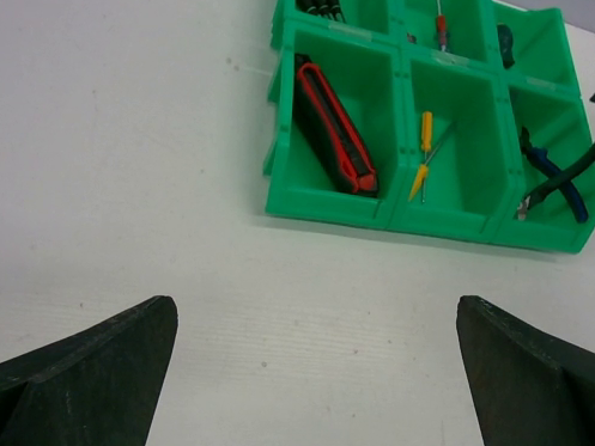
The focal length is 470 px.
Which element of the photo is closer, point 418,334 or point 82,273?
point 82,273

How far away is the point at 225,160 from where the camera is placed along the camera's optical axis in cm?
46.2

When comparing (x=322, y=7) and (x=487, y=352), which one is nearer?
(x=487, y=352)

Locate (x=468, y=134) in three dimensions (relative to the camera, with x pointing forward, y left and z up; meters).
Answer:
(0.527, -0.196, 0.101)

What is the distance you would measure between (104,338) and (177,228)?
324mm

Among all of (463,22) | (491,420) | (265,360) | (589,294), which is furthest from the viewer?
(463,22)

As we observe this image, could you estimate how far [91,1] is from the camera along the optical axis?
1.622 feet

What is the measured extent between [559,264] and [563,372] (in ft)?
1.696

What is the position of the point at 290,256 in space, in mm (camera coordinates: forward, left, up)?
(440, 6, -32)

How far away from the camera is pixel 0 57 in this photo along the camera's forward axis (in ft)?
1.461

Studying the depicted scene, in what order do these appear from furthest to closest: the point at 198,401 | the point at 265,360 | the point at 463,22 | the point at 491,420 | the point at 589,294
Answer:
the point at 463,22, the point at 589,294, the point at 265,360, the point at 198,401, the point at 491,420

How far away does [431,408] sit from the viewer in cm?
41.5

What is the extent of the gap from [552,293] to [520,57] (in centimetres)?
32.9

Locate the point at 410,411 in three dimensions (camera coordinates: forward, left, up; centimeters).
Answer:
(40.9, -10.2, -17.2)

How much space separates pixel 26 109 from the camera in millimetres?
432

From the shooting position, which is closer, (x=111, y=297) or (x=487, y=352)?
(x=487, y=352)

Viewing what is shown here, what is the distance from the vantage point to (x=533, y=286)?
50.0 centimetres

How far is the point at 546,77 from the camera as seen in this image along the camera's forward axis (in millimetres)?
577

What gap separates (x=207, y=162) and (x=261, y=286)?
0.131m

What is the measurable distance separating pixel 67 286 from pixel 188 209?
117mm

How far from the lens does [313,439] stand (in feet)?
1.246

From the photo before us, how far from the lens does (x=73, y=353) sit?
0.098 meters

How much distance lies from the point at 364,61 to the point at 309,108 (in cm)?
8.0
